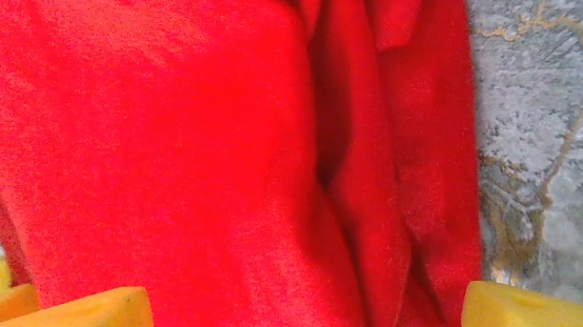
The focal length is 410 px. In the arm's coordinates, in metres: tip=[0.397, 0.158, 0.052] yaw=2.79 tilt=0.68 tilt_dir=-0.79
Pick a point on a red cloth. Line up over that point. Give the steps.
Red cloth: pixel (218, 85)
Spot straight below the gripper: (345, 275)
Gap right in the picture ≈ -0.037 m
Gap up in the picture ≈ 0.049 m
Picture right, in the arm's axes = (cos(yaw), sin(yaw)) = (cos(2.79), sin(2.79)) = (-0.939, 0.344)
Picture up, in the arm's axes = (-sin(yaw), cos(yaw)) = (-0.344, -0.939)
Move = gap right × picture right + gap up × picture up = -0.037 × (-0.939, 0.344) + 0.049 × (-0.344, -0.939) = (0.018, -0.059) m
New position = tip + move = (0.397, 0.158) + (0.018, -0.059) = (0.415, 0.099) m
Distance to move = √(0.018² + (-0.059)²) = 0.062 m
Lined up before the move (within 0.02 m)? 0.062 ≥ 0.02, so no
